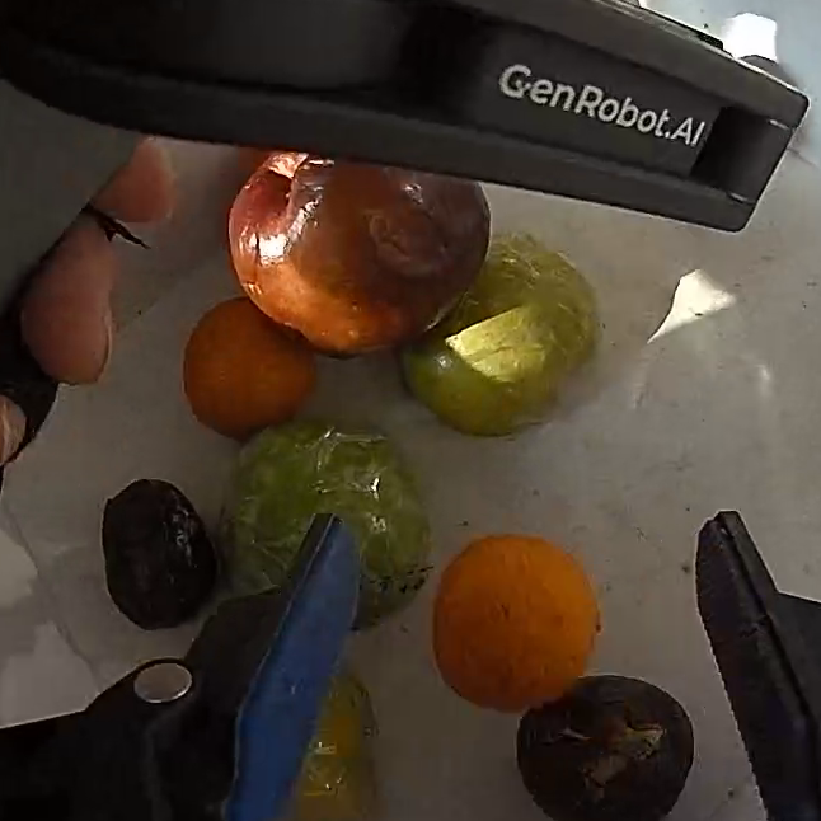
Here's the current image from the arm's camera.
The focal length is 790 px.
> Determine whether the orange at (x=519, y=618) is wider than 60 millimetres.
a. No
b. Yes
a.
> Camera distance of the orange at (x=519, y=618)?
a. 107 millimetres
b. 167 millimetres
b.
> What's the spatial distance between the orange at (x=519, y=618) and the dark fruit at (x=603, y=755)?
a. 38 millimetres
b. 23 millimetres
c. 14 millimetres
a.
